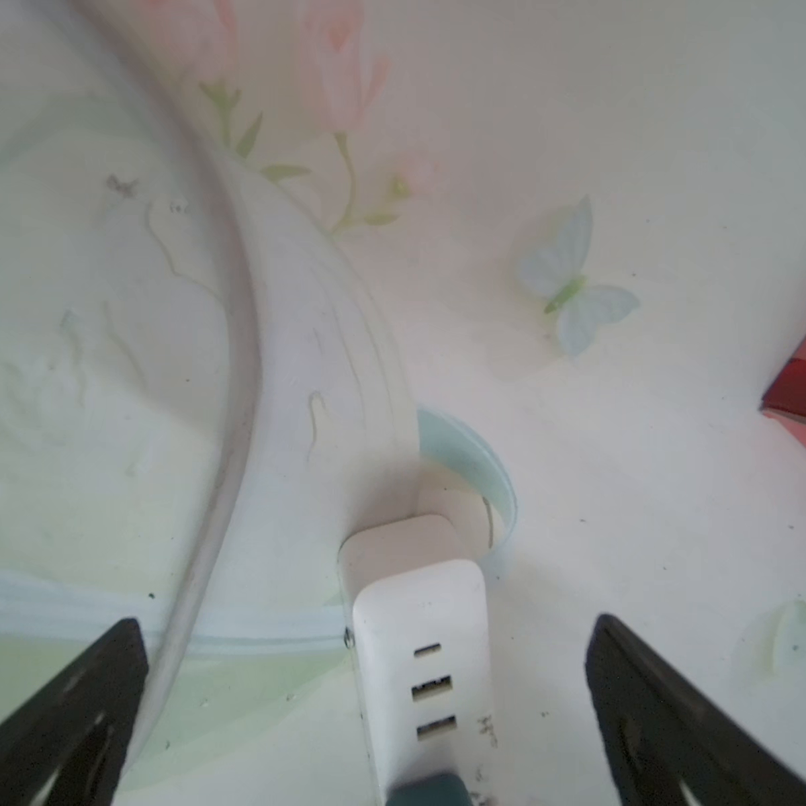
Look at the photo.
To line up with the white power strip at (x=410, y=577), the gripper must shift right.
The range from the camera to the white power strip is 13 cm.
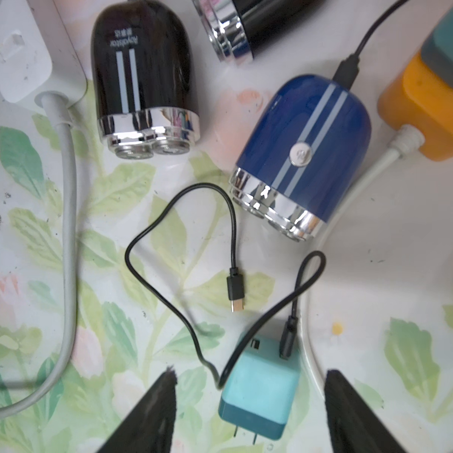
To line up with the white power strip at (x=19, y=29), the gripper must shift left.
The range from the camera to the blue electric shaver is 12 cm.
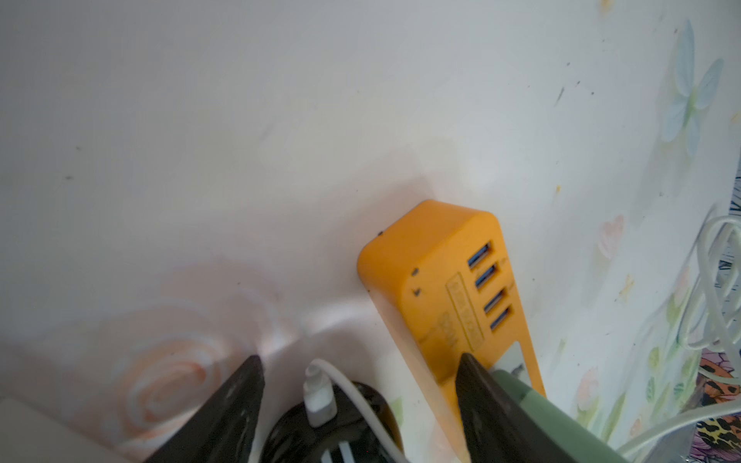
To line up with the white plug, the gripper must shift left.
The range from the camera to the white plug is 9 cm.
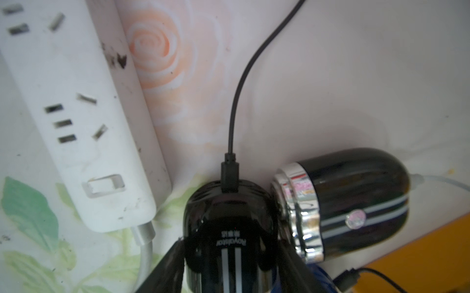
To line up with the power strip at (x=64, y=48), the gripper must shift left.
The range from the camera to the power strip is 7 cm.
